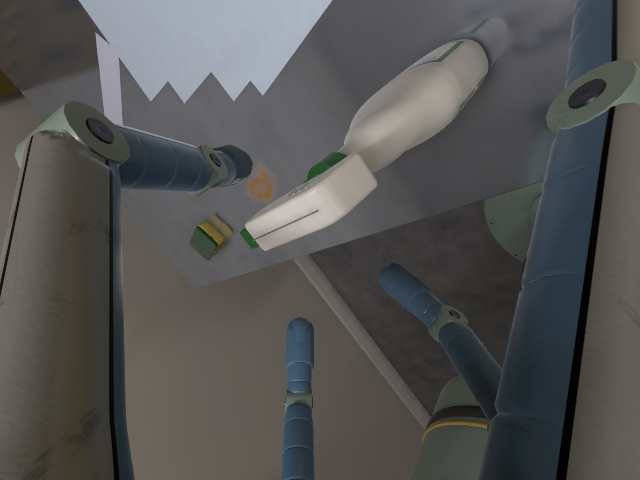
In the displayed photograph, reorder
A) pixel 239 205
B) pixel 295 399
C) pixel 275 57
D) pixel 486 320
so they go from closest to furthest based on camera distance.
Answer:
pixel 295 399
pixel 275 57
pixel 239 205
pixel 486 320

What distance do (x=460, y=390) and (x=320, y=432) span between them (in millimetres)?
1580

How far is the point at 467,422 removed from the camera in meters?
0.434

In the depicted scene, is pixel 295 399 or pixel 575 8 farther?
pixel 295 399

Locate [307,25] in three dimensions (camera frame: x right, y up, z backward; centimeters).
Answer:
(-1.5, 25.0, -41.3)

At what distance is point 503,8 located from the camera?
0.310 metres

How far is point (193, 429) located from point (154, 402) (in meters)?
0.204

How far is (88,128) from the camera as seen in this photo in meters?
0.066

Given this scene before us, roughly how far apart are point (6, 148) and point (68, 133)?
1655 mm

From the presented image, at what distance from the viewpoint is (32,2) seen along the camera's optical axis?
2.218 feet

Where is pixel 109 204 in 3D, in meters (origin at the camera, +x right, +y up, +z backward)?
(-0.035, 0.006, -0.059)

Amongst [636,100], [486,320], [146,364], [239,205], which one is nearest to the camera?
[636,100]

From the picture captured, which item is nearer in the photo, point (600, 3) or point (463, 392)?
point (600, 3)

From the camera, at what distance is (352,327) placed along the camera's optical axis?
2.126 meters

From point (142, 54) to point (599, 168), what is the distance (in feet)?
2.329

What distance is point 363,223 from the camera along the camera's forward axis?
0.556 meters

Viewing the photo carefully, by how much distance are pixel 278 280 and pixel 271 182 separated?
131.4cm

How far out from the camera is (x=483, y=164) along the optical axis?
1.313 feet

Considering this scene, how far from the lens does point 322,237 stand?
63.0cm

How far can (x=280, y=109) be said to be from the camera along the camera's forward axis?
0.509 meters

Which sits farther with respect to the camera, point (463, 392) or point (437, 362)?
point (437, 362)

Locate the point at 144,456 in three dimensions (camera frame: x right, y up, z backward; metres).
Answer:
(-0.660, -0.815, -1.335)
